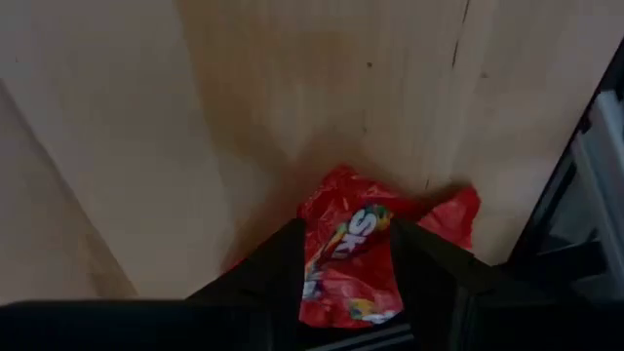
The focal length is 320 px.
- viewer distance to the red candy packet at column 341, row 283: 12.0 centimetres
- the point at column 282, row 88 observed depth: 9.4 centimetres
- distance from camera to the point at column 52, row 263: 11.0 centimetres
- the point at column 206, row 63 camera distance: 8.5 centimetres
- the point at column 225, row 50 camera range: 8.5 centimetres
